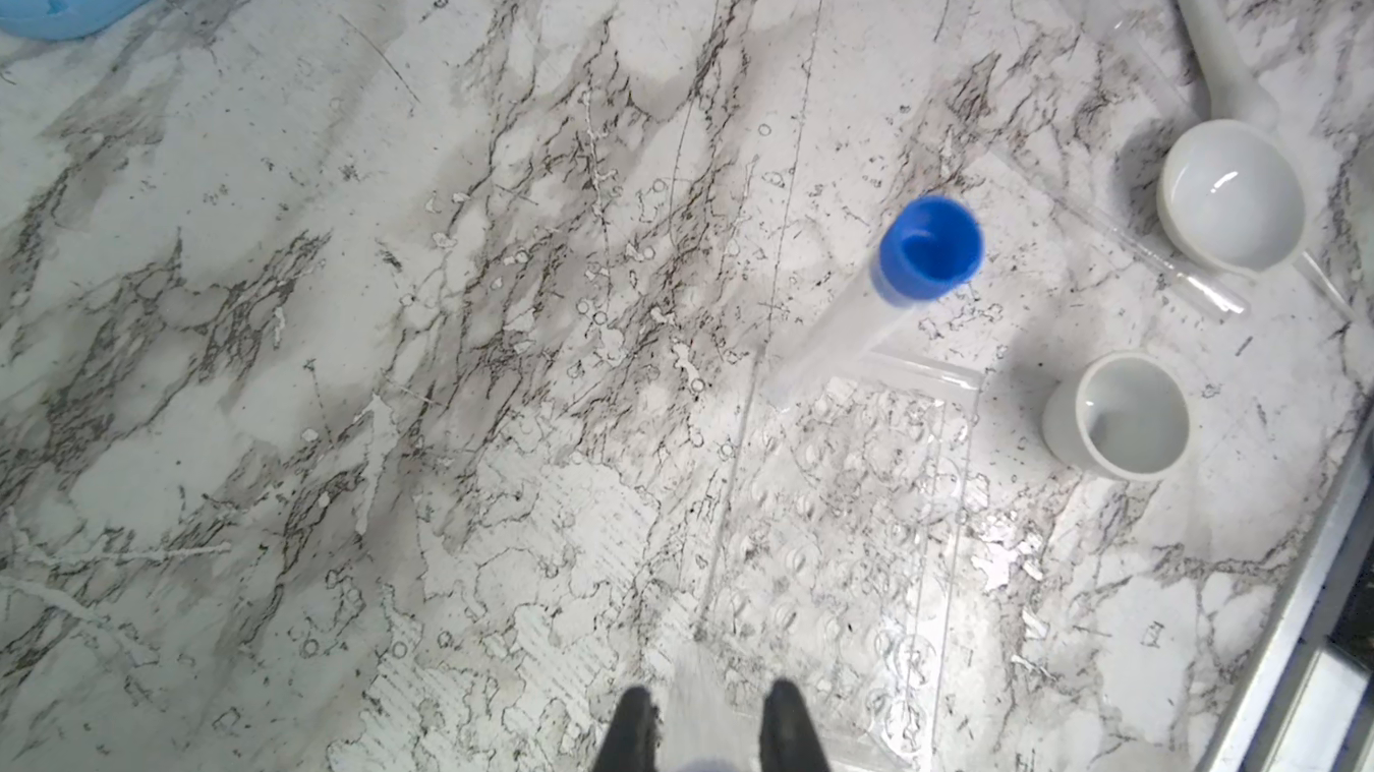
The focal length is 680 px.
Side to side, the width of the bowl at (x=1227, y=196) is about 0.066 metres.
